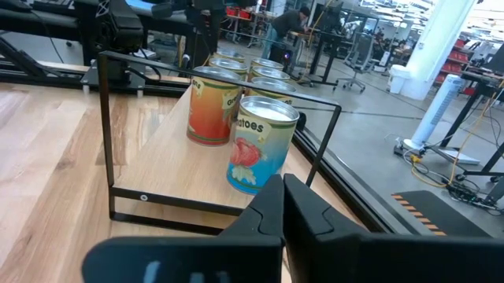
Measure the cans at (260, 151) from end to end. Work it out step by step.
True size ≈ 11.6 cm
Opposite edges: (252, 194), (271, 98)
Size in the image = sqrt((271 - 252)^2 + (194 - 98)^2) = 98 px
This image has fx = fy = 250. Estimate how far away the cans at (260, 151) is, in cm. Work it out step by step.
Distance from the camera = focal length * true size / size in the image = 250 * 11.6 / 98 = 29.6 cm
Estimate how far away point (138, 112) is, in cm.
52.8
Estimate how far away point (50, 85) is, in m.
0.536
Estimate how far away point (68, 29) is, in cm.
84.6
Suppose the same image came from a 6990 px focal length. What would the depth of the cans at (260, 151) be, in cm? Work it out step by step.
Distance from the camera = focal length * true size / size in the image = 6990 * 11.6 / 98 = 827.4 cm
